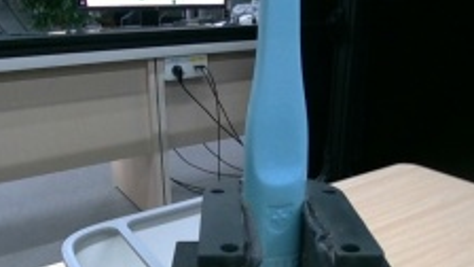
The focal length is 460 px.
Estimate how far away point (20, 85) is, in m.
1.376
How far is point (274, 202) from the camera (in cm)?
9.0
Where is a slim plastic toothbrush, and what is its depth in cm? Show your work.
Pixel: (274, 185)
Edges: (244, 184), (305, 184)
Size in pixels = 305 - 244 = 61 px
True size ≈ 1.2 cm
Depth = focal length · true size / size in pixels = 460 · 1.2 / 61 = 9.0 cm
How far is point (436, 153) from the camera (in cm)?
123.8
